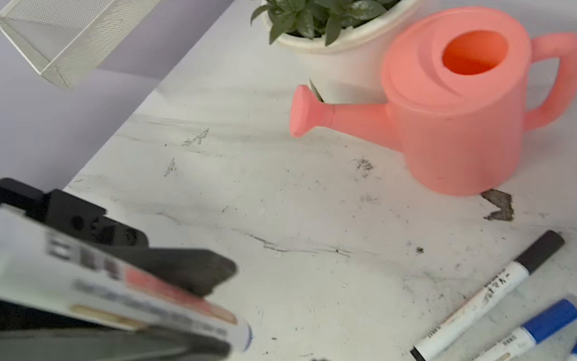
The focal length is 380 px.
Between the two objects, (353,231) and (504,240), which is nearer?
(504,240)

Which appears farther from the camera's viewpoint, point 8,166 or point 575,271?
point 8,166

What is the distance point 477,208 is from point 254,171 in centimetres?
23.8

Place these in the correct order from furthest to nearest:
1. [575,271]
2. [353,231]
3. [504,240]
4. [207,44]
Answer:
[207,44], [353,231], [504,240], [575,271]

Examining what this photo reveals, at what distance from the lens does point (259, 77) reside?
1.783 feet

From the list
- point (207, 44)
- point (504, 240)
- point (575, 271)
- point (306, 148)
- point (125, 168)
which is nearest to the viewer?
point (575, 271)

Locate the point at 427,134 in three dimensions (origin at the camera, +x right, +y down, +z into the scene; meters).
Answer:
(0.100, -0.033, 0.293)

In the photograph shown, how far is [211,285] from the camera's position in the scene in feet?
0.36

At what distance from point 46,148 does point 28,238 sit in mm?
672

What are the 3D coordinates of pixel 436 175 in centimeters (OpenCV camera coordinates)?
(12.4, -0.5, 34.2)

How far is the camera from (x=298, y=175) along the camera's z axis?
0.44 meters

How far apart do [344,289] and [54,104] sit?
0.54 metres

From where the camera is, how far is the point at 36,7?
48.5 cm

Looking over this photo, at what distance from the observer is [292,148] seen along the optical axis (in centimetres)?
46.0

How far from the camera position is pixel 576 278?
0.998ft

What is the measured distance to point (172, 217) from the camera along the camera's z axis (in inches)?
19.05

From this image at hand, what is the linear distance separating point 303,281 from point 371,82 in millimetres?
189

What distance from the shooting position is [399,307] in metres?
0.34

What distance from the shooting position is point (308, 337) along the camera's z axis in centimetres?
35.3

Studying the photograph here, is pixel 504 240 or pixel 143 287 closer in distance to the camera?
pixel 143 287

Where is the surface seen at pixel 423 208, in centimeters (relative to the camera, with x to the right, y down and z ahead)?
(12.1, 2.3, 36.8)

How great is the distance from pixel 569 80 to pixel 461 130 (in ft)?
0.31

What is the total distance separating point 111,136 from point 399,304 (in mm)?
523
